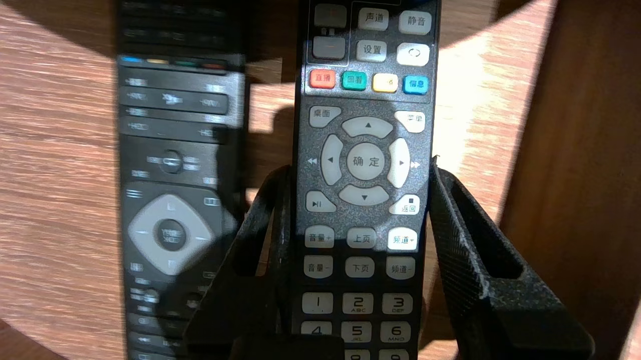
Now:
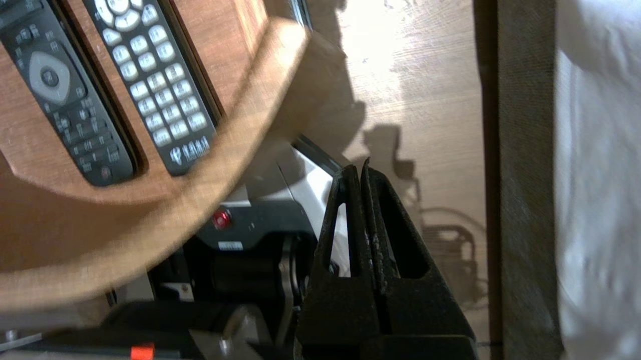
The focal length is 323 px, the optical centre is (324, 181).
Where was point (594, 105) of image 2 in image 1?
out of view
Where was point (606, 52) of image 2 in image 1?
out of view
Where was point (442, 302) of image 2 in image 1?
on the gripper
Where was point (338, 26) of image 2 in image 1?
hidden
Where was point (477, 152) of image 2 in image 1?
hidden
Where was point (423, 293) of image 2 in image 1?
on the gripper
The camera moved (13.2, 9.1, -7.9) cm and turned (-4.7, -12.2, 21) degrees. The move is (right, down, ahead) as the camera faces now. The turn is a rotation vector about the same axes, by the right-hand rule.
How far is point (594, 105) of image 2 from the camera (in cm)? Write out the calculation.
In image 1: out of view, so can't triangulate
Estimated depth ≈ 27.7 cm
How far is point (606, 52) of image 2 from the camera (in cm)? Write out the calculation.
In image 1: out of view, so can't triangulate
Estimated depth ≈ 24.1 cm
